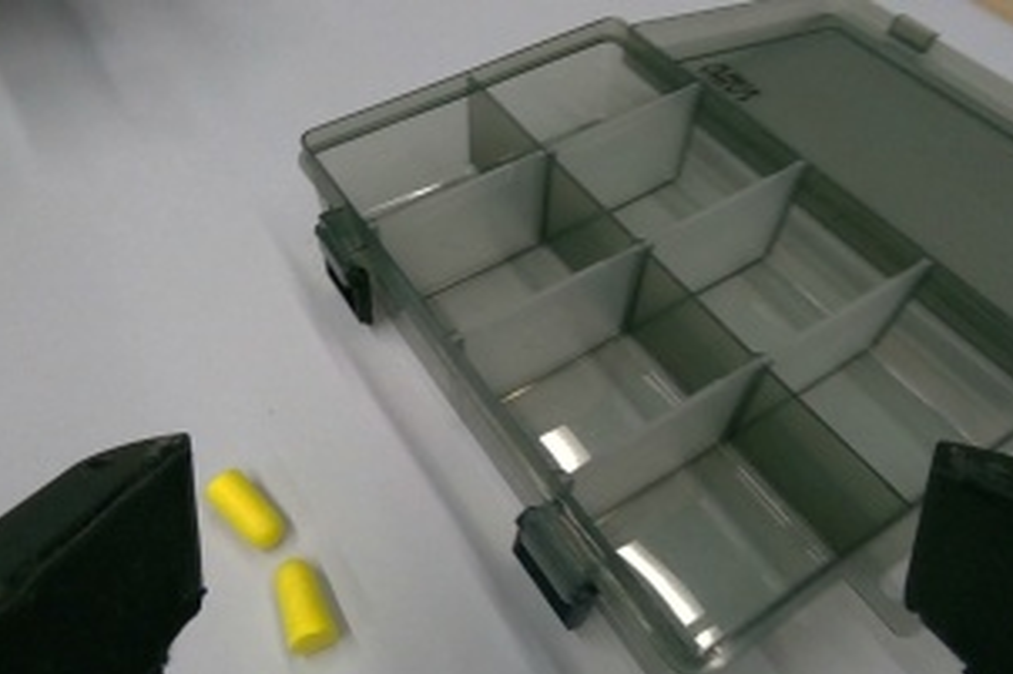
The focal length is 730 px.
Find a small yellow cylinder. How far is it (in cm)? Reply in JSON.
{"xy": [239, 501], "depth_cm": 20.2}
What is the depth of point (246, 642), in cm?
19.3
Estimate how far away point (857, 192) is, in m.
0.27
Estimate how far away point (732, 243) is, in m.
0.24
